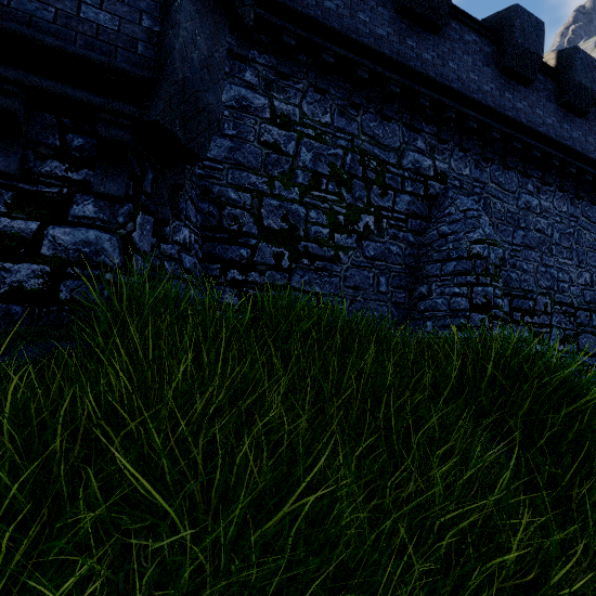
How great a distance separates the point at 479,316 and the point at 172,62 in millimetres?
8025

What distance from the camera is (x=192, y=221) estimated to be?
6.41m

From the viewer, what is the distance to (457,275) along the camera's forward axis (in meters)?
8.95

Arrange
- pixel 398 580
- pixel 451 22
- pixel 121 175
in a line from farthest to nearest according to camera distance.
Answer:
pixel 451 22 > pixel 121 175 > pixel 398 580

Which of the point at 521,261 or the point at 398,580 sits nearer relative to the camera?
the point at 398,580

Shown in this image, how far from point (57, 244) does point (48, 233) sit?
14 centimetres

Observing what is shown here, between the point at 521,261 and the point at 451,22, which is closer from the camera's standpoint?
the point at 451,22

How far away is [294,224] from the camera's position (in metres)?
8.21

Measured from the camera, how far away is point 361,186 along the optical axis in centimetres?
908

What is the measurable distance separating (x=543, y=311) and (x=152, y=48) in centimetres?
1315

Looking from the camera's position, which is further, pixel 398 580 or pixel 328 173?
pixel 328 173

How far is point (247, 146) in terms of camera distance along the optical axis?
7.88m

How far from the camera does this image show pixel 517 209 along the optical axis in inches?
458

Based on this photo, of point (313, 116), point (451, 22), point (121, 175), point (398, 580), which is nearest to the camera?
point (398, 580)

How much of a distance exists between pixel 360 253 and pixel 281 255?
2181 mm

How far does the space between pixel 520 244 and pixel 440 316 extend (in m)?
5.21

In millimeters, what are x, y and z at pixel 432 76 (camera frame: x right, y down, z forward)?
(3631, -5948, 9632)

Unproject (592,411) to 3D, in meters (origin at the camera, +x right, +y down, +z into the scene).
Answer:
(2.65, 1.02, 3.08)

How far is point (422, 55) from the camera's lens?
31.5 ft

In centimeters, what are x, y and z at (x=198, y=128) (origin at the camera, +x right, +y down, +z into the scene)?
(-124, -212, 444)

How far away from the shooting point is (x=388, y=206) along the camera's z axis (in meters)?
9.41

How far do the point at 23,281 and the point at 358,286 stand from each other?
22.2 ft

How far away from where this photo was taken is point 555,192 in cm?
1259
